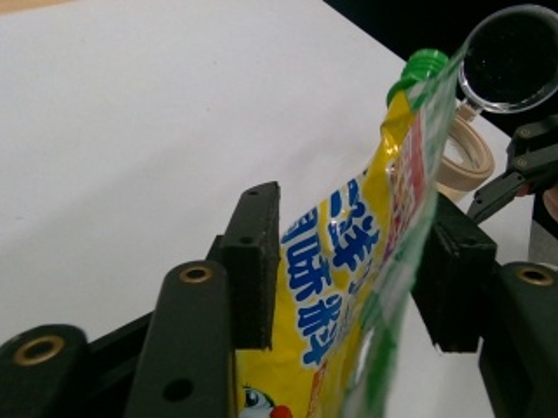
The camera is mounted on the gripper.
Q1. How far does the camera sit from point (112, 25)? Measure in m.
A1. Approximately 0.361m.

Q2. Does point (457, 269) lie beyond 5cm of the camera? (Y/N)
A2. Y

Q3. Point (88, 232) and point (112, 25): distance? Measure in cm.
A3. Around 22.6cm.

